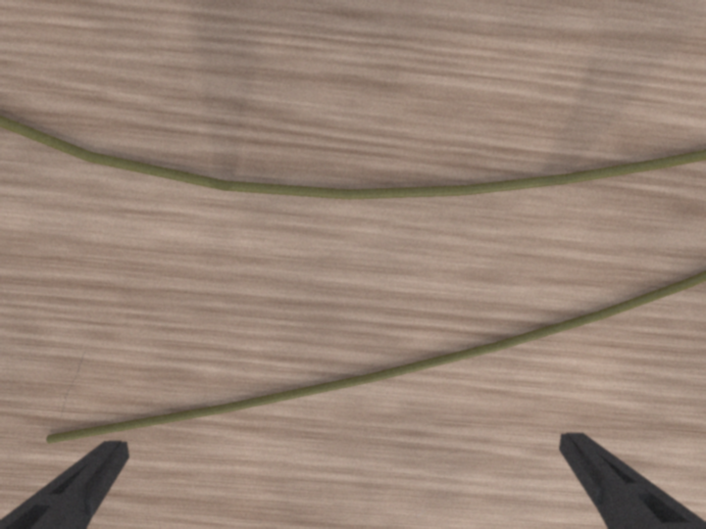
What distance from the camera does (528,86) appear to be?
0.483ft

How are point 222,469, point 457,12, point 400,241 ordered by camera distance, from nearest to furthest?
point 457,12 → point 400,241 → point 222,469

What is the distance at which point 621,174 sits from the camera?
154 mm

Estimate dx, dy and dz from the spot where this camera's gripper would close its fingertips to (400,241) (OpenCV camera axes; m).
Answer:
(0.017, -0.046, 0.055)

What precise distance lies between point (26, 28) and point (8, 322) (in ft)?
0.30

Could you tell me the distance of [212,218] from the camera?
0.16 meters

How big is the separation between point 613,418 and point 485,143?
0.371 feet

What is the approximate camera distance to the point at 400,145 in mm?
152

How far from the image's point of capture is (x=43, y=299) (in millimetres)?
167

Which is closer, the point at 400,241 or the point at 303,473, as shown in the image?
the point at 400,241

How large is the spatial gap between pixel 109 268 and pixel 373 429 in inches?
4.19

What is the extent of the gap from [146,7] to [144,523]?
7.24 inches

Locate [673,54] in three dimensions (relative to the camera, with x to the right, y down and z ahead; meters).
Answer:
(0.091, -0.060, 0.145)

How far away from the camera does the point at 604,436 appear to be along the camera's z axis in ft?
0.62

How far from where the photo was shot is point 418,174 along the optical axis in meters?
0.15

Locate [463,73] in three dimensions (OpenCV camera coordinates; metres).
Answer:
(0.032, -0.055, 0.146)

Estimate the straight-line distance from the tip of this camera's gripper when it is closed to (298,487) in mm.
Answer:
101

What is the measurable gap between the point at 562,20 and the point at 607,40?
0.048 ft

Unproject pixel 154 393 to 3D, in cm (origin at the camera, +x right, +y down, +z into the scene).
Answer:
(-7.0, 4.6, 17.9)

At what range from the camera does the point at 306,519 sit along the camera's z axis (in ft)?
0.65

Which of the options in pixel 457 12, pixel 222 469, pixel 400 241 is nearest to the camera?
pixel 457 12

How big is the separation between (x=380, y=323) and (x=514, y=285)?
0.151 ft

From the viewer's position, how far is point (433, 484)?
0.638 ft

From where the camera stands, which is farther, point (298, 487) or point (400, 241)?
point (298, 487)

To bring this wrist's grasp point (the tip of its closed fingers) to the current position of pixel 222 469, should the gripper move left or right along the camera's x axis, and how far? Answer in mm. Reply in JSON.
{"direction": "left", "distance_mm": 48}

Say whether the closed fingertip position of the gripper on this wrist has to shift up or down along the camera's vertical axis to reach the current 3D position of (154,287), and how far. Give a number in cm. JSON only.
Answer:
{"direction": "up", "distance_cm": 3.1}
